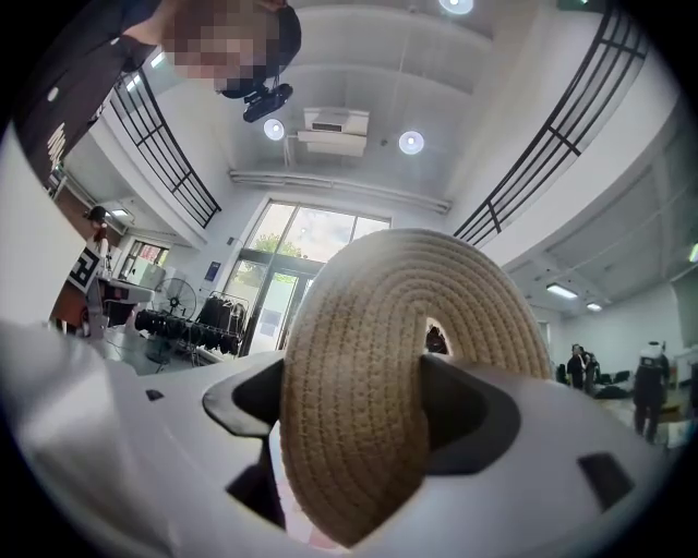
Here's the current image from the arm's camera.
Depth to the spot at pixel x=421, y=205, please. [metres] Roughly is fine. 3.9 m
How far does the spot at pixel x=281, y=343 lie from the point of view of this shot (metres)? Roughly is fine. 2.9 m
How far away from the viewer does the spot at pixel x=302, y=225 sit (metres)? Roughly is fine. 4.0 m
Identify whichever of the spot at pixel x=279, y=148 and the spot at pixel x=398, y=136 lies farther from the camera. The spot at pixel x=279, y=148
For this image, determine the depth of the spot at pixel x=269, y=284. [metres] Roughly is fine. 3.4 m
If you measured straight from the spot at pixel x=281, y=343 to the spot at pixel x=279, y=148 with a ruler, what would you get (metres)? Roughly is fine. 5.3 m
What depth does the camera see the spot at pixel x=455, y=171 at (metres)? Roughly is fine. 3.4 m
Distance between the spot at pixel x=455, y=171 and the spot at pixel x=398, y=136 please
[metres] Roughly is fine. 1.7 m
